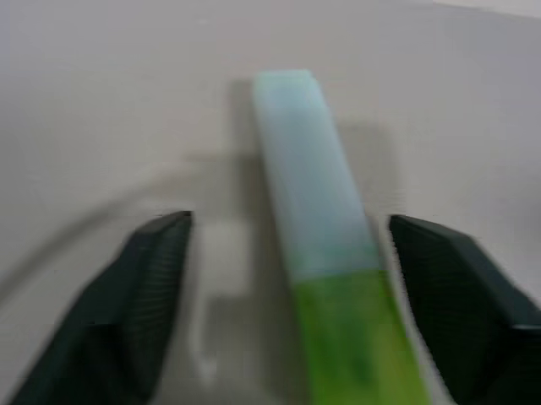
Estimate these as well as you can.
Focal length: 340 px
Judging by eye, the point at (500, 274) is 65 mm from the camera.
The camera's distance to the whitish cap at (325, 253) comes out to 86 mm.
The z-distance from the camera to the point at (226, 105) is 129 mm.
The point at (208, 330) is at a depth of 90 mm.
